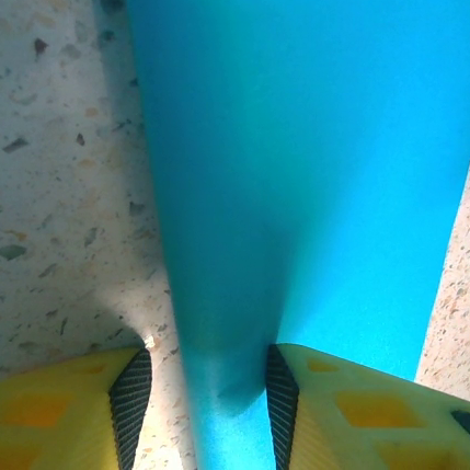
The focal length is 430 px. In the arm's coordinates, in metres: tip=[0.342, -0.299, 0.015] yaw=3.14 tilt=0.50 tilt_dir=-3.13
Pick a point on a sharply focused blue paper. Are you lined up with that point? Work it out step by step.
Sharply focused blue paper: pixel (314, 76)
Where the gripper would land: (196, 353)
Offset right in the image ~ 0.026 m
Offset up in the image ~ 0.058 m
Image right, in the arm's axes = (cos(yaw), sin(yaw)) = (cos(3.14), sin(3.14)) = (-1.000, 0.002)
Image up, in the arm's axes = (-sin(yaw), cos(yaw)) = (-0.002, -1.000)
Move = offset right * image right + offset up * image up = 0.026 * (-1.000, 0.002) + 0.058 * (-0.002, -1.000) = (-0.026, -0.058) m
Goal = tip + move = (0.342, -0.299) + (-0.026, -0.058) = (0.316, -0.357) m
Length of the move = sqrt((-0.026)**2 + (-0.058)**2) = 0.064 m
Lined up (within 0.02 m)? 0.064 >= 0.02, so no
